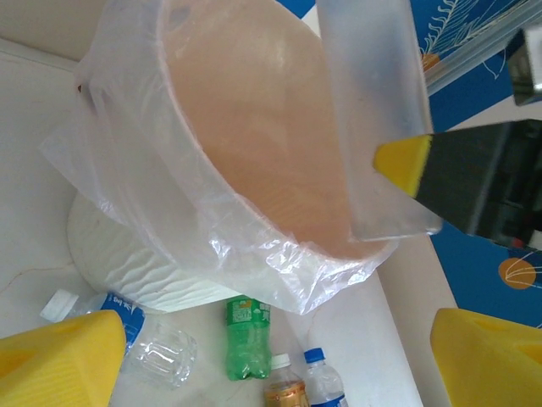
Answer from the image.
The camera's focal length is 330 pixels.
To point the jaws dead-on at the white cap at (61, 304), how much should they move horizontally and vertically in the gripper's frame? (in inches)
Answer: Left: 8.1 in and down: 6.1 in
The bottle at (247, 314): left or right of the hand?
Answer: Left
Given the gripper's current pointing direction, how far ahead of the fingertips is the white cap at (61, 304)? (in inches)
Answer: 6.9 in
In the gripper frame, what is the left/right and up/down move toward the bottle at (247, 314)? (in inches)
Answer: Left: 1.4 in and down: 10.0 in
